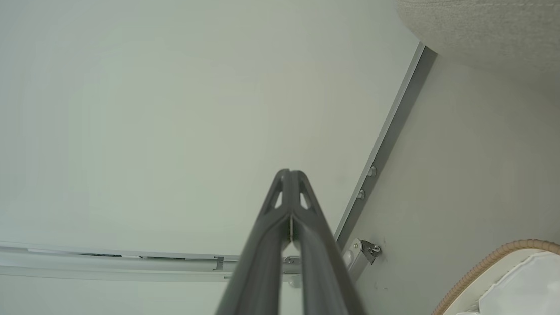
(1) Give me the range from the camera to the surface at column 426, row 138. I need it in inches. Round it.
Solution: approximately 25in
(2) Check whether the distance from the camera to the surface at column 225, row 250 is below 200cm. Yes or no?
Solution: yes
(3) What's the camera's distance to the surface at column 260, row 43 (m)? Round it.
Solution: approximately 0.55m
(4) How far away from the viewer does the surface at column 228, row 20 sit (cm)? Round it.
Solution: approximately 52cm
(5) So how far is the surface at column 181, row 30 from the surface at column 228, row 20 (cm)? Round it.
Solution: approximately 10cm
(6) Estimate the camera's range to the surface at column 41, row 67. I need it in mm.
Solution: approximately 508mm
